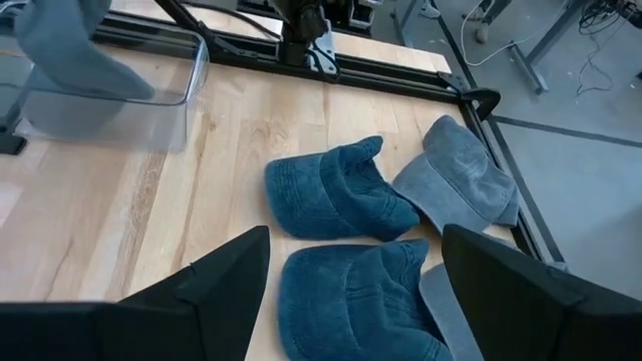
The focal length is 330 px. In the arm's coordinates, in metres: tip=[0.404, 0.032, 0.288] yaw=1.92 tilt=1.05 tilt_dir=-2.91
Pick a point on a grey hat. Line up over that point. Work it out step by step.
Grey hat: pixel (451, 182)
Where the gripper would land: below the image
Offset right in the image ≈ 0.234 m
Offset up in the image ≈ 0.251 m
Image right, in the arm's axes = (cos(yaw), sin(yaw)) = (cos(1.92), sin(1.92)) = (-0.342, 0.940)
Image up, in the arm's axes = (-sin(yaw), cos(yaw)) = (-0.940, -0.342)
Move = offset right × image right + offset up × image up = 0.234 × (-0.342, 0.940) + 0.251 × (-0.940, -0.342) = (-0.316, 0.134) m
New position = tip + move = (0.404, 0.032) + (-0.316, 0.134) = (0.088, 0.166) m
Distance to move = √((-0.316)² + 0.134²) = 0.343 m
Already lined up (within 0.02 m)? 0.343 ≥ 0.02, so no
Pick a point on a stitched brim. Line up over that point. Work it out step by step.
Stitched brim: pixel (419, 185)
Where the gripper would land: below the image
Offset right in the image ≈ 0.184 m
Offset up in the image ≈ 0.244 m
Image right, in the arm's axes = (cos(yaw), sin(yaw)) = (cos(1.92), sin(1.92)) = (-0.342, 0.940)
Image up, in the arm's axes = (-sin(yaw), cos(yaw)) = (-0.940, -0.342)
Move = offset right × image right + offset up × image up = 0.184 × (-0.342, 0.940) + 0.244 × (-0.940, -0.342) = (-0.292, 0.090) m
New position = tip + move = (0.404, 0.032) + (-0.292, 0.090) = (0.112, 0.122) m
Distance to move = √((-0.292)² + 0.090²) = 0.306 m
Already lined up (within 0.02 m)? 0.306 ≥ 0.02, so no
